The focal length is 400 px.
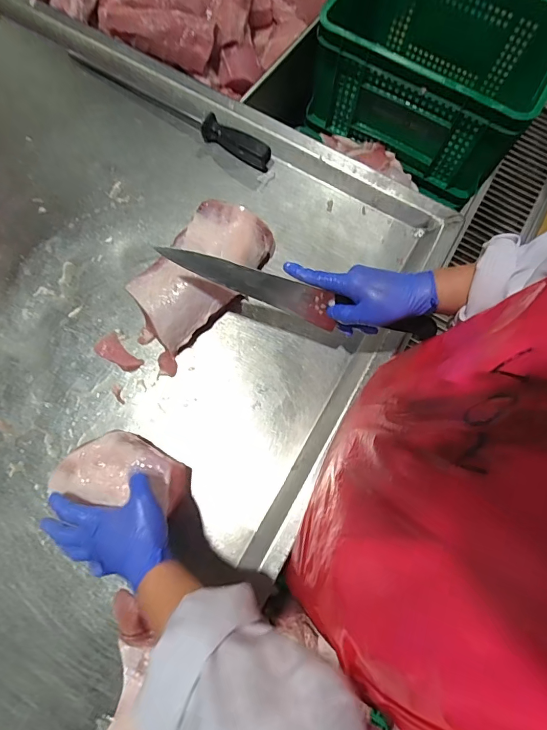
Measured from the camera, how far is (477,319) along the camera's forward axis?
35.2 centimetres

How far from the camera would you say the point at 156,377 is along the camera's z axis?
0.596m

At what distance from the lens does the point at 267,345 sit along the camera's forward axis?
60.7 centimetres

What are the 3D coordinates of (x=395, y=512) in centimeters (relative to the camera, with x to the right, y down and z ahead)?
(8.4, 10.2, 27.9)

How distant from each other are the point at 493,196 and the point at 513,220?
18.4cm

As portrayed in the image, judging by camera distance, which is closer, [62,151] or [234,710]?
[234,710]

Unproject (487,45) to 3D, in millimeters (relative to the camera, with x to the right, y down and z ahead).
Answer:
(555, -828, 1049)

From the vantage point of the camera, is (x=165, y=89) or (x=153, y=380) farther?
(x=165, y=89)

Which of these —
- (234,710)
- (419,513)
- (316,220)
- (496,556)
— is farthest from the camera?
(316,220)

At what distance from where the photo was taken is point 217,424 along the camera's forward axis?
1.907 feet

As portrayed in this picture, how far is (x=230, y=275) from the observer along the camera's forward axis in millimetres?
497

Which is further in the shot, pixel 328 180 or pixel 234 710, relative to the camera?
pixel 328 180

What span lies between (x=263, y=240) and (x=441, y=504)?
1.554ft

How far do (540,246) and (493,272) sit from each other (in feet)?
0.165

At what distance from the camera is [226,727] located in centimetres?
28.6

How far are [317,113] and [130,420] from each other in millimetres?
963

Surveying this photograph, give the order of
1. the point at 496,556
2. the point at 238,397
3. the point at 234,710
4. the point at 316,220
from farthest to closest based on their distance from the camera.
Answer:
the point at 316,220 > the point at 238,397 > the point at 234,710 > the point at 496,556

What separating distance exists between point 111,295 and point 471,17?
1.130 metres

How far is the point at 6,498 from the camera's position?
0.558 m

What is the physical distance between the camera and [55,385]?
59.1 centimetres

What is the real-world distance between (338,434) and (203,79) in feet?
2.967

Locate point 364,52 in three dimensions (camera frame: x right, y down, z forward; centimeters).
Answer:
(19.6, -67.1, 87.2)

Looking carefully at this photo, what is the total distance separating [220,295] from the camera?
0.585 meters
